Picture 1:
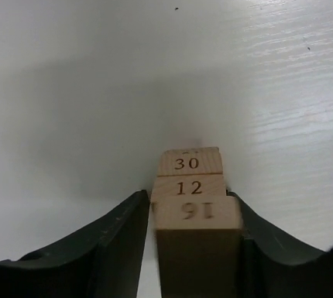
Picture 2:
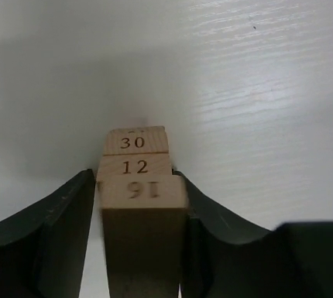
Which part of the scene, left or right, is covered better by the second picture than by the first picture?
right
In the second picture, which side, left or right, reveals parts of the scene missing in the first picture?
right
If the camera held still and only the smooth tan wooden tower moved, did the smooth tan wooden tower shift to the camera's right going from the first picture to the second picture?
no
